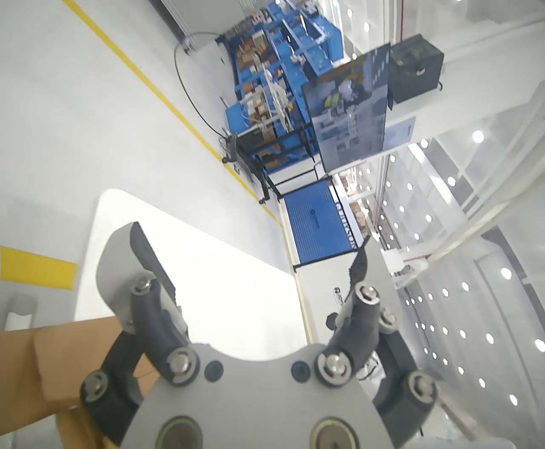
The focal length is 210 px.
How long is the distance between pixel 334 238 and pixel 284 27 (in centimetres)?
460.9

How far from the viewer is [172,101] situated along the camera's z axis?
5.654 ft

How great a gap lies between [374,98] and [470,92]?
201.4 cm

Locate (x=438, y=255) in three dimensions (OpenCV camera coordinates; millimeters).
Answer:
(4363, 665, 4788)

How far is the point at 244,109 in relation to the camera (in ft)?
10.59

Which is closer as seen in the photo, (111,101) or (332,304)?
(111,101)

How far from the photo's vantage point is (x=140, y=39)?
1.55 meters

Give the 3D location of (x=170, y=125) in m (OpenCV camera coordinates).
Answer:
(-0.710, -0.817, 1.587)

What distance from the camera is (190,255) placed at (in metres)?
0.40

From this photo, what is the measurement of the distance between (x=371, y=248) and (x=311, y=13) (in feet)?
19.03

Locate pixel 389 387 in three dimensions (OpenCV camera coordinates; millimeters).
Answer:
(43, 53, 64)

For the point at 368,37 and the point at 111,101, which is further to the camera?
the point at 368,37

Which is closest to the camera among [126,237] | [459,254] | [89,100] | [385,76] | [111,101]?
[126,237]

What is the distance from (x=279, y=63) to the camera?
3.52m

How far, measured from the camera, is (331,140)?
7.906 feet

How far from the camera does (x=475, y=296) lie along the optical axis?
424.2 centimetres

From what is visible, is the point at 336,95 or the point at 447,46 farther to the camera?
the point at 447,46

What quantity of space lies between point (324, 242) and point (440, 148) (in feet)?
10.36

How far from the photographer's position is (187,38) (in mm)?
2234

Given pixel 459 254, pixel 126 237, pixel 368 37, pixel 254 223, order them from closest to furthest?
pixel 126 237
pixel 254 223
pixel 368 37
pixel 459 254

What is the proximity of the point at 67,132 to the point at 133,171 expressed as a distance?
33.4 centimetres

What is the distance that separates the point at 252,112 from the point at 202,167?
6.209 ft

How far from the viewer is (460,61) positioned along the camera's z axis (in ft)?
8.90
